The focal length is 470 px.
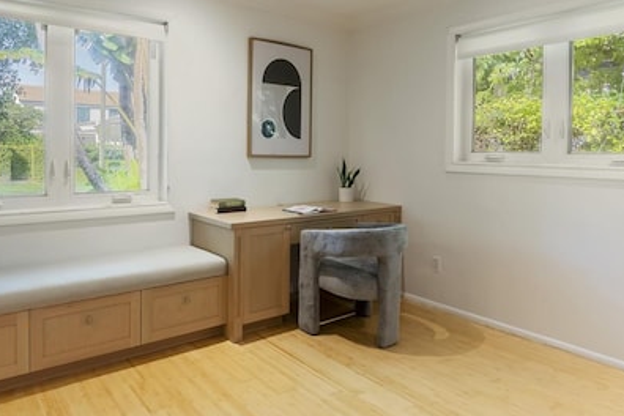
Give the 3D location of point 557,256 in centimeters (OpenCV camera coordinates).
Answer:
(150, 28, 307)

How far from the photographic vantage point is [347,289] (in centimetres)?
308

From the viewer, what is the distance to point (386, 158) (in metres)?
4.02

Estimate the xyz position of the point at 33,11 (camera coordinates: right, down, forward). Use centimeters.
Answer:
(-164, -116, 260)

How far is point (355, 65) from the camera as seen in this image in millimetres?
4221

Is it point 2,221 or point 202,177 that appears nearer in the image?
point 2,221

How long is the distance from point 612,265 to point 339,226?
167 cm

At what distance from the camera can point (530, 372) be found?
2789mm

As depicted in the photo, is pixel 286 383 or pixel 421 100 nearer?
pixel 286 383

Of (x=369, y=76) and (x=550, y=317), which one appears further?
(x=369, y=76)

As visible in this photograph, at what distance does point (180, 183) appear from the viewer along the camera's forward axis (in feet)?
10.9

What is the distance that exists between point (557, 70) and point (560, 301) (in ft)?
4.72

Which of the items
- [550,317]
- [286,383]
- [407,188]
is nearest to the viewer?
[286,383]

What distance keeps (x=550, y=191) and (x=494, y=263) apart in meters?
0.64

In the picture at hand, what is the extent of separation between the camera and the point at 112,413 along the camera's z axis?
2244 mm

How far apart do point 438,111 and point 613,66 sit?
1116mm

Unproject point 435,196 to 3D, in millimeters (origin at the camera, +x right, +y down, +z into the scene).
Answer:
(931, -105, 3685)

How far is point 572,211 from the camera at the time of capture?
298 cm

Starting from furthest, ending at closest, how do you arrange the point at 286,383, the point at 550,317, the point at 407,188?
the point at 407,188, the point at 550,317, the point at 286,383

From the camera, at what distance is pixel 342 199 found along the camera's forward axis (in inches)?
163

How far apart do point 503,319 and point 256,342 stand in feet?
5.49

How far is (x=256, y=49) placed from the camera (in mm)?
3586

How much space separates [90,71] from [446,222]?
8.90 feet
